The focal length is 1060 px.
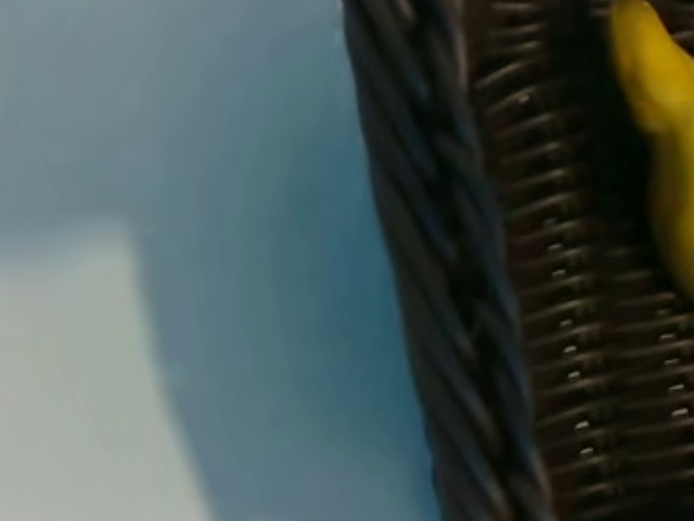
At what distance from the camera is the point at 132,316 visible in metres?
0.146

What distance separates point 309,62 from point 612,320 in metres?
0.059

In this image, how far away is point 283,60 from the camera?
15.2 cm

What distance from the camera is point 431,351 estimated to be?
0.113 metres

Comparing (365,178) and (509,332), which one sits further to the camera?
(365,178)

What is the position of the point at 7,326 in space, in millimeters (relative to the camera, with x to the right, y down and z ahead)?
(-45, 9, 141)

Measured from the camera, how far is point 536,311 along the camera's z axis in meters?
0.157

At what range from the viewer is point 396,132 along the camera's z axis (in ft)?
0.365

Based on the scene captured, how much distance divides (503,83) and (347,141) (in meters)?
0.024

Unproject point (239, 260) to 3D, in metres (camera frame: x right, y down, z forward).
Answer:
(-0.015, 0.000, 0.151)

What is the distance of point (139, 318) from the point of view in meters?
0.147

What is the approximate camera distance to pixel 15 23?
0.460ft

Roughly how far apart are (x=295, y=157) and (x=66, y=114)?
0.105 feet

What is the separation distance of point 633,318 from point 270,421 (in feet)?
0.185

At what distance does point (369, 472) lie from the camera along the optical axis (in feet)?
0.521

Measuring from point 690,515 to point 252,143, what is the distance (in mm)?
88

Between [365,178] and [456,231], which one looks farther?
[365,178]

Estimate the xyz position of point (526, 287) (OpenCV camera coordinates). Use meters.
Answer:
(0.026, 0.004, 0.156)

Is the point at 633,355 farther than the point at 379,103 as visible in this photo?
Yes

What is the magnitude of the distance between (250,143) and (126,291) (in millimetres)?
27

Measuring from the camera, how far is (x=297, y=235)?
0.504 feet
